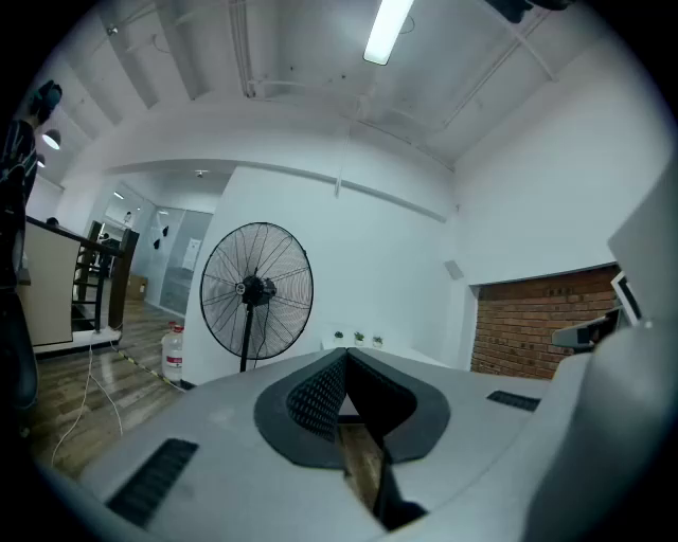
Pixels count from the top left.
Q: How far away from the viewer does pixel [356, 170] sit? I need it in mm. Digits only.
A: 1354
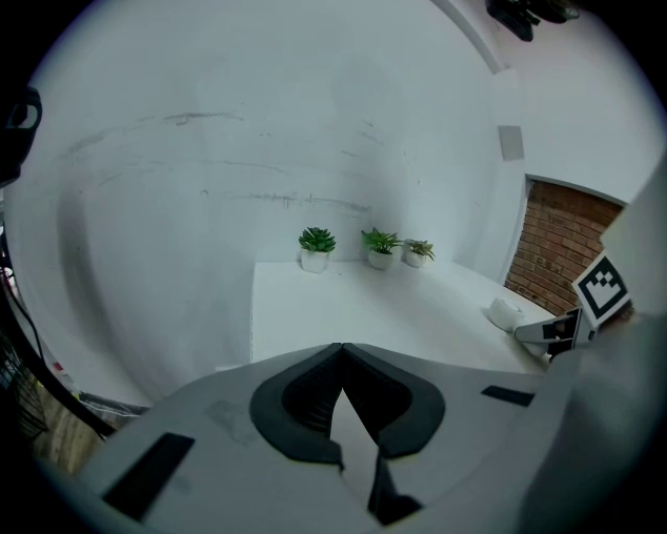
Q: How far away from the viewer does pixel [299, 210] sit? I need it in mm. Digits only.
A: 306
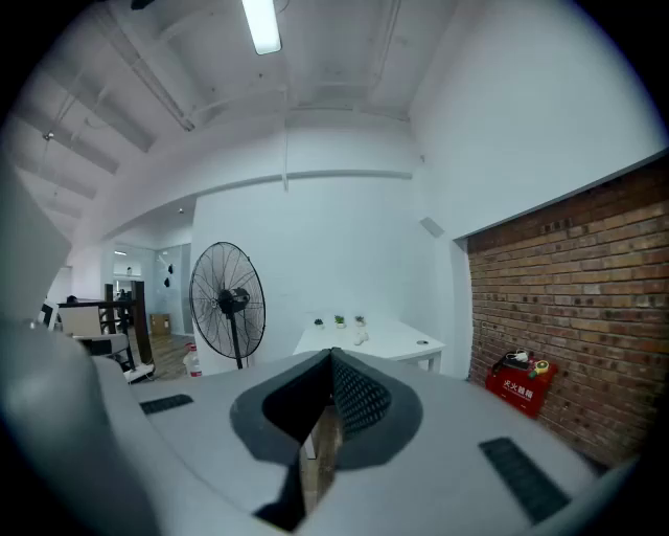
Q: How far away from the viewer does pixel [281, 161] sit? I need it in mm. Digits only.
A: 1253
